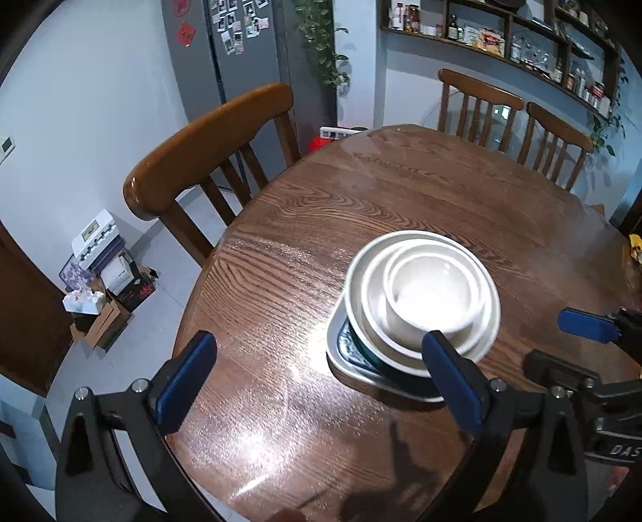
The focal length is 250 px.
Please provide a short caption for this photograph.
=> Stacked dishes on a dining table
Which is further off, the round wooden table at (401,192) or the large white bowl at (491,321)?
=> round wooden table
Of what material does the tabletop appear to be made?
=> Wood
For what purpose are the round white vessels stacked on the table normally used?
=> Holding or serving food
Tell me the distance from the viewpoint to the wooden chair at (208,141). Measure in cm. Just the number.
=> 35.0
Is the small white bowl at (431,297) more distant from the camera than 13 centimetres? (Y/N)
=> Y.
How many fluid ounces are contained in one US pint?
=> 16 US fluid ounces
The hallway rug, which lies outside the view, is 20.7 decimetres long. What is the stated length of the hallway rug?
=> 20.7 decimetres
